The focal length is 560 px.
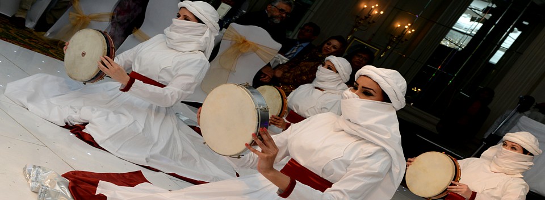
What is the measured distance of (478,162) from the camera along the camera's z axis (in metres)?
5.72

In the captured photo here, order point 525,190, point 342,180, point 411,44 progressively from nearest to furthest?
point 342,180, point 525,190, point 411,44

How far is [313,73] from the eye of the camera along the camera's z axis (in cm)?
704

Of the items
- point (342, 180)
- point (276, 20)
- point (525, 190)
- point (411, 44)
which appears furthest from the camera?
point (411, 44)

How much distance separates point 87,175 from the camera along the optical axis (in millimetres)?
3264

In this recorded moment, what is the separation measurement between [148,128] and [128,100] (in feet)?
1.17

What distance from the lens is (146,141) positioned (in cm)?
430

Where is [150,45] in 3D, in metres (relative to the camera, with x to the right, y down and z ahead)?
(-1.00, -0.45, 4.60)

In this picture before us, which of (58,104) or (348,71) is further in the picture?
(348,71)

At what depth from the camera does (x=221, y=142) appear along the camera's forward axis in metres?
2.89

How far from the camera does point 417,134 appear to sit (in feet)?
29.3

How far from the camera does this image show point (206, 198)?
279cm

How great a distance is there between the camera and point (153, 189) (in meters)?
3.14

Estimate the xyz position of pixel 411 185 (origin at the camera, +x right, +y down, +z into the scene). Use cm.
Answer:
(126, 77, 509)

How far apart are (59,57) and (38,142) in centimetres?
335

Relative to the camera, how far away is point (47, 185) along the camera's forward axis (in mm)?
2982

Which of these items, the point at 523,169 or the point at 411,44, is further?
the point at 411,44

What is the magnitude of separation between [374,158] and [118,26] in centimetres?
517

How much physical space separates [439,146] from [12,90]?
6575 millimetres

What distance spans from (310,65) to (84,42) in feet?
11.0

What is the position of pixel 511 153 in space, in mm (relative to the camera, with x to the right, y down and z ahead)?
(2221, 498, 5207)

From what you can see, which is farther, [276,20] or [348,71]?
[276,20]

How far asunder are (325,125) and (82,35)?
2.33 metres
